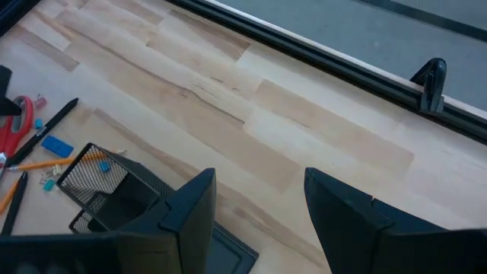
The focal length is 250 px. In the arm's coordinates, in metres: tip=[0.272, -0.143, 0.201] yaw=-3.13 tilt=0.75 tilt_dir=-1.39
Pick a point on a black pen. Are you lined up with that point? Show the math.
Black pen: pixel (20, 154)
Where the gripper would land if it went straight down: (278, 214)
Error right in the image ≈ -0.389 m
Error up in the image ≈ 0.090 m
Image right, in the arm's axes = (cos(yaw), sin(yaw)) = (cos(-3.13), sin(-3.13)) = (-1.000, -0.012)
Image up, in the arm's axes = (-sin(yaw), cos(yaw)) = (0.012, -1.000)
Move = error right × image right + error up × image up = -0.389 × (-1.000, -0.012) + 0.090 × (0.012, -1.000) = (0.390, -0.085) m
Target = tip + move = (0.272, -0.143) + (0.390, -0.085) = (0.662, -0.228) m
Length of the move = √(0.390² + (-0.085)²) = 0.399 m
Lined up (within 0.02 m)? 0.399 ≥ 0.02, so no
